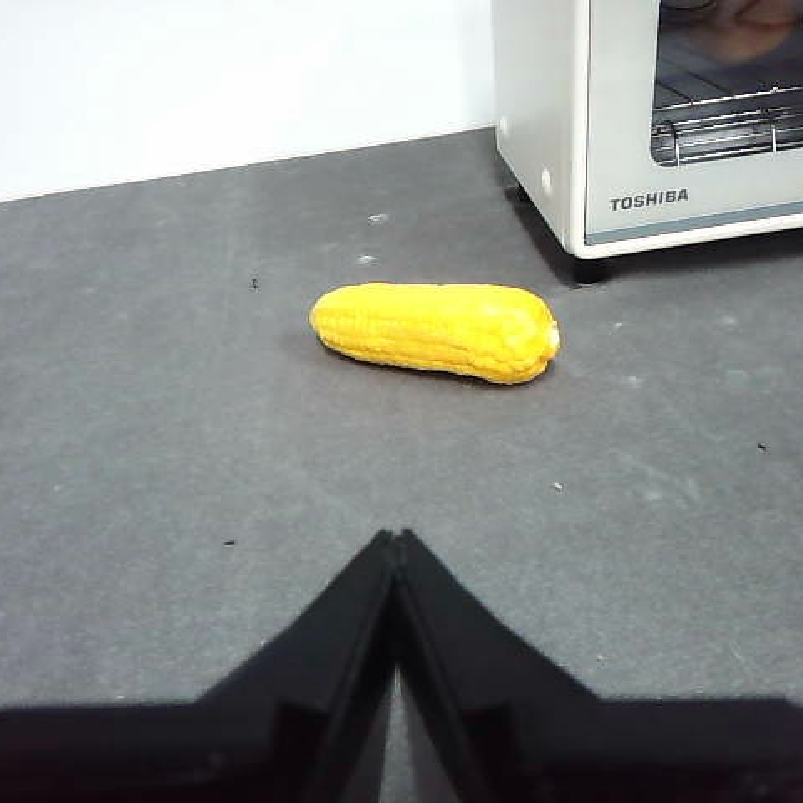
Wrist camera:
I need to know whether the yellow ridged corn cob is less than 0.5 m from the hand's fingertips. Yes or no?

Yes.

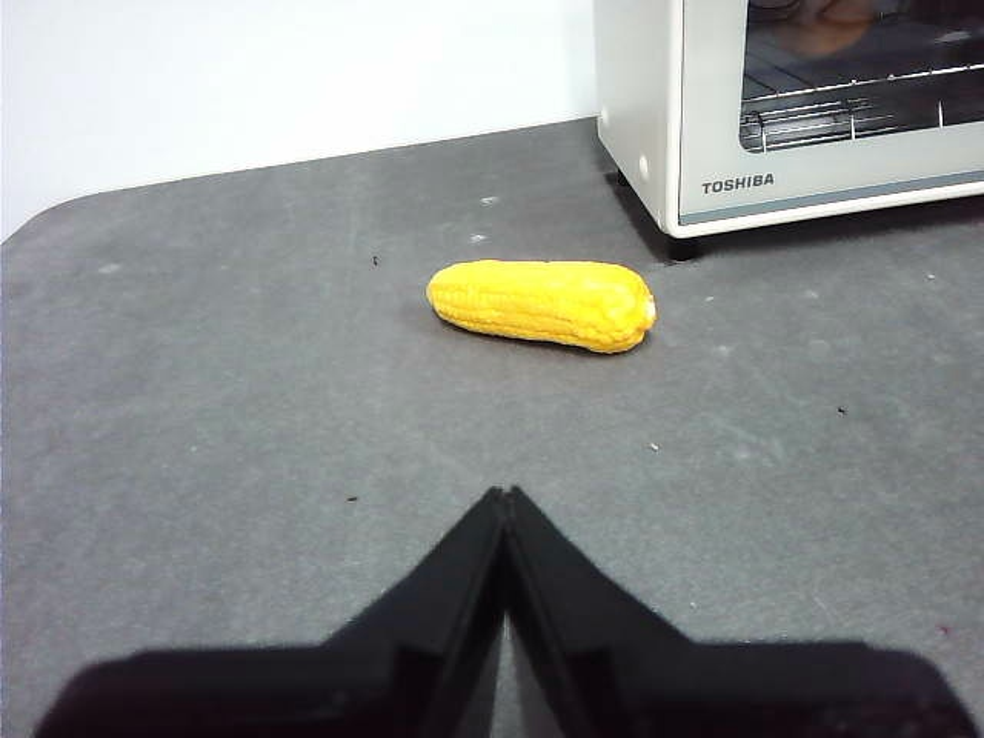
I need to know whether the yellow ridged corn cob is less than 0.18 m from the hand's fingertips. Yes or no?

No.

